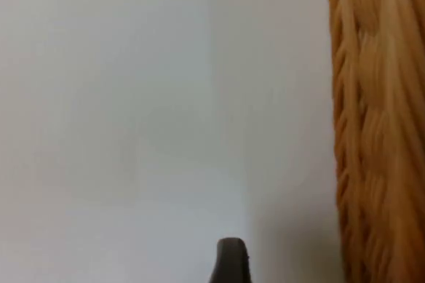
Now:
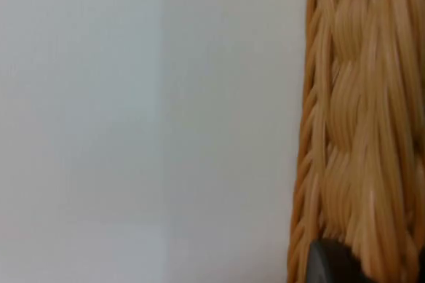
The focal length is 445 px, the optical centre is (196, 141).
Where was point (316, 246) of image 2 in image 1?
on the gripper
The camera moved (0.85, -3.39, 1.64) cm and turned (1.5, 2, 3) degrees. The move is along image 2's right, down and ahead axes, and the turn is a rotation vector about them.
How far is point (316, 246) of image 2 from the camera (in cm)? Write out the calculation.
Match in image 1: it moves with the camera, so can't triangulate
Depth ≈ 10.9 cm
